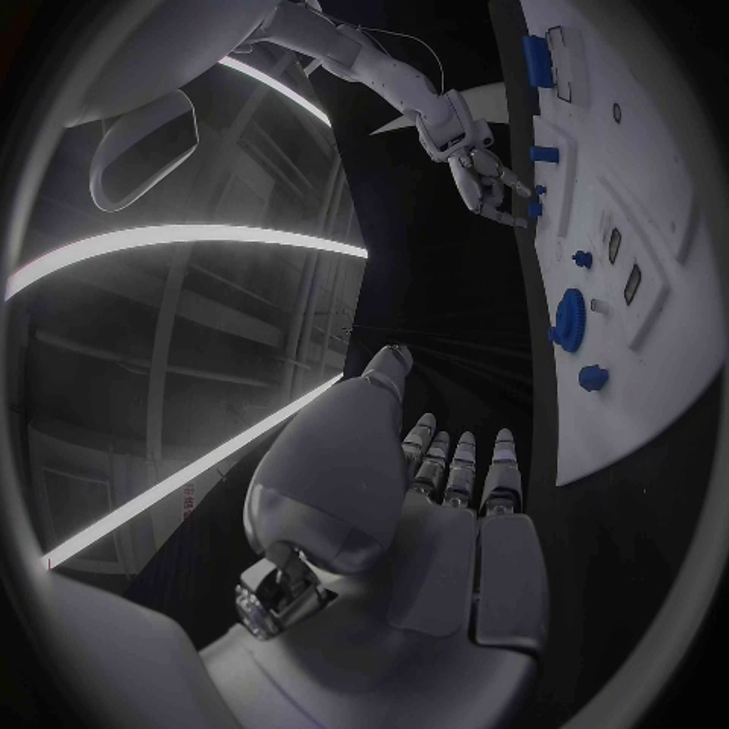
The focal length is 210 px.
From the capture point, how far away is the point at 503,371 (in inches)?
36.01

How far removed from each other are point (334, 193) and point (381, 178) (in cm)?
170.2

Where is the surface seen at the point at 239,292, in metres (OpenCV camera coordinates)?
(-1.381, -0.630, 1.939)

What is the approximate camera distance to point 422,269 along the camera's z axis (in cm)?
135.8

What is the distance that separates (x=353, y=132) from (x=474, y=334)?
3.956 feet

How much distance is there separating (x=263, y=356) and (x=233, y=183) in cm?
158.8

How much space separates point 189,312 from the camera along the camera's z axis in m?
1.43

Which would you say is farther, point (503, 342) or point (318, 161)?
point (318, 161)

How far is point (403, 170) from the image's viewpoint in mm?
1001

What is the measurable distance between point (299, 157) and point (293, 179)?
262mm

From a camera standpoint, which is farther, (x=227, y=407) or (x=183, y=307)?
(x=227, y=407)

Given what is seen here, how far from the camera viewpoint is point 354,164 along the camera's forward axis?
1102 mm

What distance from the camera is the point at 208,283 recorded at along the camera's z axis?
1.63m

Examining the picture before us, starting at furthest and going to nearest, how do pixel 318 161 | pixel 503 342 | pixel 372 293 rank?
pixel 318 161
pixel 372 293
pixel 503 342

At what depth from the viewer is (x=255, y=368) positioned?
7.354 ft

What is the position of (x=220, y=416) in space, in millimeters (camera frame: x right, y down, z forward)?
(-1618, 452, 1939)

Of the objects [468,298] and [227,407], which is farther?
[227,407]

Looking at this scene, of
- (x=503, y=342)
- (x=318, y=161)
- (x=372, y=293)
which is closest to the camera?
(x=503, y=342)

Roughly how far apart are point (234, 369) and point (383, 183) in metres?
2.02

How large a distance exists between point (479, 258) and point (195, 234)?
174.2 cm

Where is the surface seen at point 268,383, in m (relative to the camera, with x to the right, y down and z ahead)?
(-1.210, 0.173, 2.361)

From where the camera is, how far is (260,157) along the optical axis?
1636mm

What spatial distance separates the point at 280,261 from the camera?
2317 mm
